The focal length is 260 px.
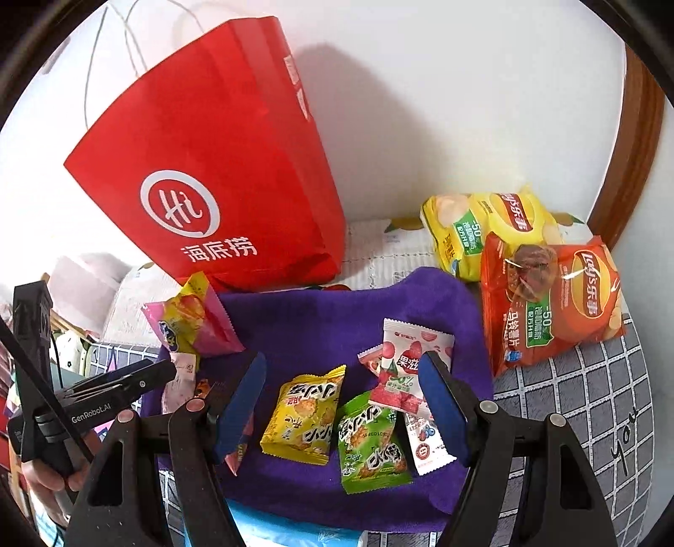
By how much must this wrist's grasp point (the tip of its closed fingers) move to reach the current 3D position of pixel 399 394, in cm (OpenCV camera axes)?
(4.0, 4.1, 4.2)

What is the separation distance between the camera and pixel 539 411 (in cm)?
16.5

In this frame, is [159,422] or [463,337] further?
[463,337]

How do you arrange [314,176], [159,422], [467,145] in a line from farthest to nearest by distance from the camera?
[467,145] → [314,176] → [159,422]

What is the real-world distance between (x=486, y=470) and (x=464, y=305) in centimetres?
17.5

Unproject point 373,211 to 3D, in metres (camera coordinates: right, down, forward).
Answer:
(0.042, -0.103, 0.344)

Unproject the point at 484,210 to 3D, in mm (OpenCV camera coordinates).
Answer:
(148, -79, 233)

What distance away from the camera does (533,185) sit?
283 millimetres

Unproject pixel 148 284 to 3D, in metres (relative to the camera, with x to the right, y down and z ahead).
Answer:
(-0.365, -0.003, 0.389)

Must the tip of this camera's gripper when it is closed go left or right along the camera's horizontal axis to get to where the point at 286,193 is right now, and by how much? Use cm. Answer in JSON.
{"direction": "left", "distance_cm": 4.3}

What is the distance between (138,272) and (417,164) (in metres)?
0.548

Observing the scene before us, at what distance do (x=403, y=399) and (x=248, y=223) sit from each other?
187 millimetres

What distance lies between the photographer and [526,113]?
19.8 cm

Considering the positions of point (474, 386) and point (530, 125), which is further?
point (530, 125)

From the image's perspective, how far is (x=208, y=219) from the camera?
7.93 inches

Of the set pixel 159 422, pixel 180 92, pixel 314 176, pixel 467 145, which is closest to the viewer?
pixel 159 422

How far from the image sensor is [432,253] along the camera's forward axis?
0.961 feet

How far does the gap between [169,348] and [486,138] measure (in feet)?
1.472

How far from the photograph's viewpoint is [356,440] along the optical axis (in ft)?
0.532

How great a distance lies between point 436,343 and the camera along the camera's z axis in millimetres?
200

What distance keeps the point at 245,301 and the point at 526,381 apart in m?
0.297

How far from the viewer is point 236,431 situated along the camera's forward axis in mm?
74

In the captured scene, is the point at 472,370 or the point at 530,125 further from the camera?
the point at 530,125

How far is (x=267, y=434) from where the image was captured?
162 millimetres

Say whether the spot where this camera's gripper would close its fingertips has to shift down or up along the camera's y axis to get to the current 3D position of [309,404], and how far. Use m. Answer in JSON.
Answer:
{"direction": "down", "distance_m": 0.052}

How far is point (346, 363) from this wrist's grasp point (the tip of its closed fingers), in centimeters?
11.4

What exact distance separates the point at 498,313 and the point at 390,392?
112mm
